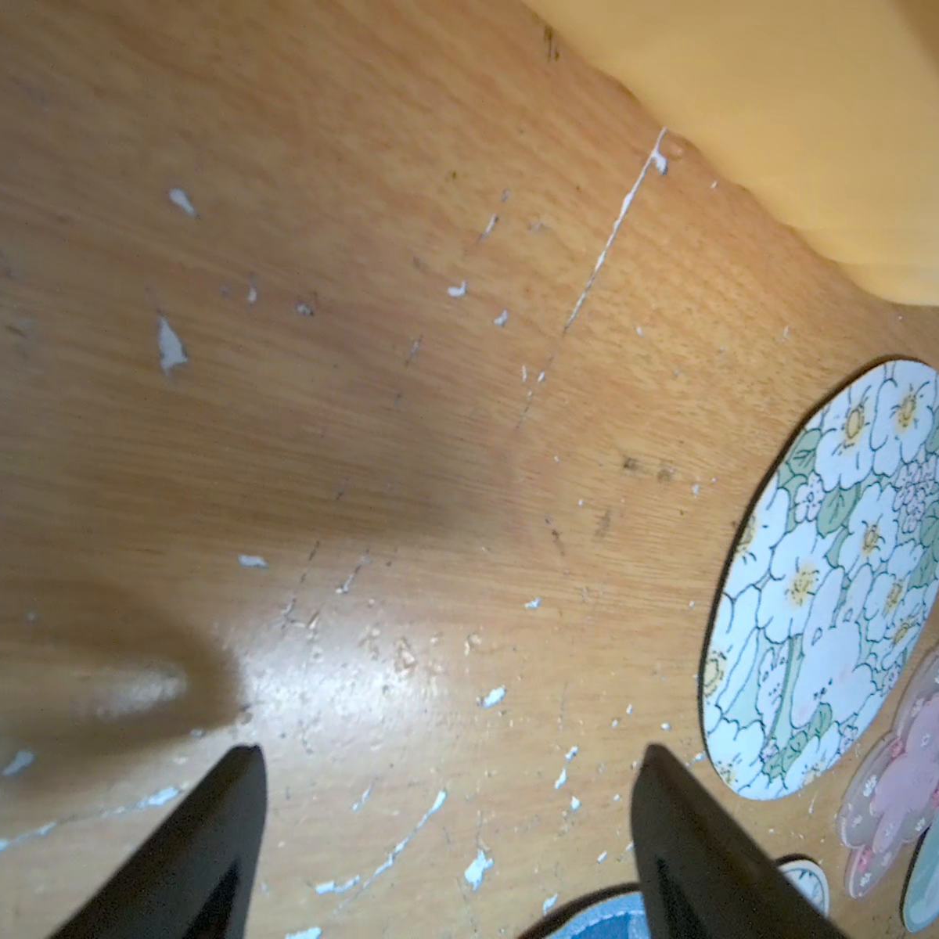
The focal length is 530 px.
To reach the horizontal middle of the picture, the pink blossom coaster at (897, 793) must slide left.
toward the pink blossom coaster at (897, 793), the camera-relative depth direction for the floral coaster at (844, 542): farther
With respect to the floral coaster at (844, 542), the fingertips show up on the left side of the frame.
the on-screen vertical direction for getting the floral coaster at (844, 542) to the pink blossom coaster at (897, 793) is down
